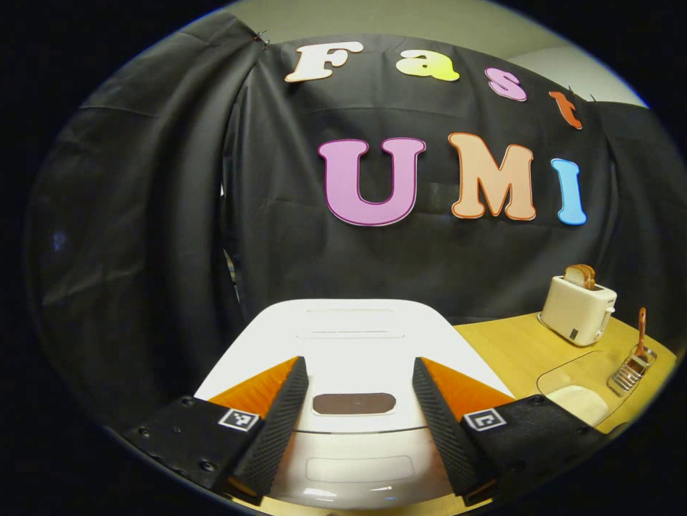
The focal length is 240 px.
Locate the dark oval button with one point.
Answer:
(354, 403)

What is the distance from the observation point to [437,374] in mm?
113

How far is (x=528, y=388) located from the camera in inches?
9.92

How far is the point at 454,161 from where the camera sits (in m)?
0.549

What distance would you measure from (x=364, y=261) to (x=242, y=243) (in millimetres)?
353

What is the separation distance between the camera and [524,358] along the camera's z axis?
34.5 cm

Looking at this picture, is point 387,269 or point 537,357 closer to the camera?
point 537,357

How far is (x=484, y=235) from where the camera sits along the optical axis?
588mm

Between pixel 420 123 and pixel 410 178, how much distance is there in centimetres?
20.6

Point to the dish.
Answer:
(574, 392)

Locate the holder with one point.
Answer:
[628, 370]

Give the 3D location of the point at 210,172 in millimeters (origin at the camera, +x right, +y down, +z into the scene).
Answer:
(-366, -263, 513)

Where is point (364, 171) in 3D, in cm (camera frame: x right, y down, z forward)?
(5.6, -27.4, 60.3)

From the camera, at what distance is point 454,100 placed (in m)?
0.506

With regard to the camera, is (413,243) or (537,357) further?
(413,243)

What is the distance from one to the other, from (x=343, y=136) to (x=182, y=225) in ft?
1.687

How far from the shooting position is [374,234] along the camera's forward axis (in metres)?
0.635

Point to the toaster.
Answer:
[577,305]

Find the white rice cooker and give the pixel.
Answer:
[346,337]

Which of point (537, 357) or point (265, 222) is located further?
point (265, 222)

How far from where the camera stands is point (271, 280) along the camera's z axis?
2.094 ft

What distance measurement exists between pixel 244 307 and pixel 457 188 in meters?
0.742
